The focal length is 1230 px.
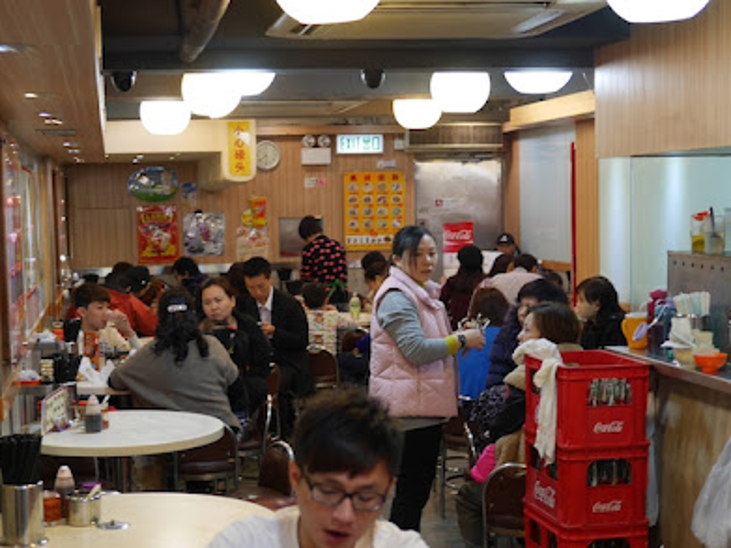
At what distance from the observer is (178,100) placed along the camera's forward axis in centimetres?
993

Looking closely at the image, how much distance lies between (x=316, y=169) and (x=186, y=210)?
1.71m

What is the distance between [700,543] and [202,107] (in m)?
4.29

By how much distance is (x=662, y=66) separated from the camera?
18.3 feet

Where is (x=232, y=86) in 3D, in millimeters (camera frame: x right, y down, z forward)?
(-835, -1171, 7767)

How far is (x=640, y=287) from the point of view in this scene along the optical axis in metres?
9.15

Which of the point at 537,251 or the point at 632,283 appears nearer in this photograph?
the point at 632,283

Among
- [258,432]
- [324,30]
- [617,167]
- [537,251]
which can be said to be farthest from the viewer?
[537,251]

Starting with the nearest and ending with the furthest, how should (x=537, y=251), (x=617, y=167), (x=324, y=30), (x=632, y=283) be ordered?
(x=324, y=30) < (x=632, y=283) < (x=617, y=167) < (x=537, y=251)

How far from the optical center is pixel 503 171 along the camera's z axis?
15.6 meters

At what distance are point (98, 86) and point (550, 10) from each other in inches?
73.6

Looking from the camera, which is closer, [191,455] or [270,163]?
[191,455]

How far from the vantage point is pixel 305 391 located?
9.23 m

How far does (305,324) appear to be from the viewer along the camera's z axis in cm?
900

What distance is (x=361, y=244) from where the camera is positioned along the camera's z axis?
15.4m

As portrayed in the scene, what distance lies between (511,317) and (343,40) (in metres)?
1.76

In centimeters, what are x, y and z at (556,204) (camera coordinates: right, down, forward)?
(211, -76, 1381)

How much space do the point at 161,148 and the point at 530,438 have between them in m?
8.19

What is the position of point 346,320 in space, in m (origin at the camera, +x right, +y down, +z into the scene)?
(-0.17, 0.42, 11.05)

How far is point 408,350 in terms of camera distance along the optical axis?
19.8 ft

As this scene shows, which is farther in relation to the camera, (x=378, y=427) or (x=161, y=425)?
(x=161, y=425)

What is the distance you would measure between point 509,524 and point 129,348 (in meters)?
3.88

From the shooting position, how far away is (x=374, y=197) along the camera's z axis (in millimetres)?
15440
